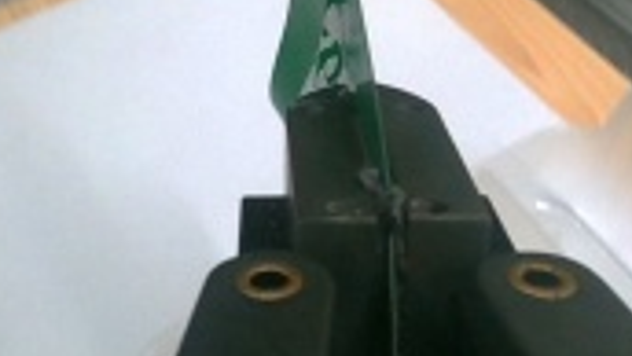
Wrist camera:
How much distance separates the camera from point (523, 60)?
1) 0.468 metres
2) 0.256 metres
1
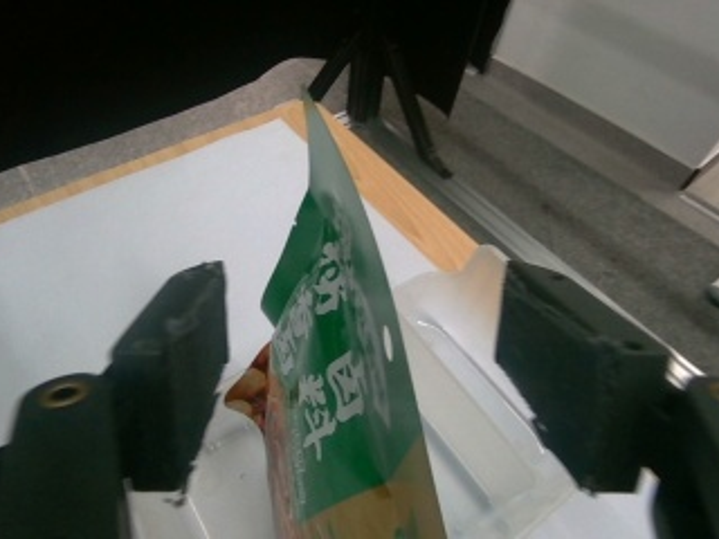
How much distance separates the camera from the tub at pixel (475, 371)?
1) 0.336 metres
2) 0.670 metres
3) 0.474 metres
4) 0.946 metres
1
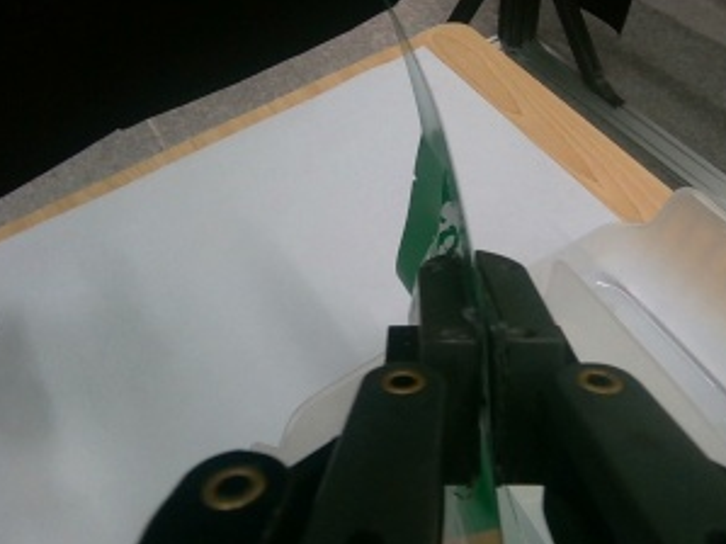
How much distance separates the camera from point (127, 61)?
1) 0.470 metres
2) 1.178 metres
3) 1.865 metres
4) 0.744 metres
2
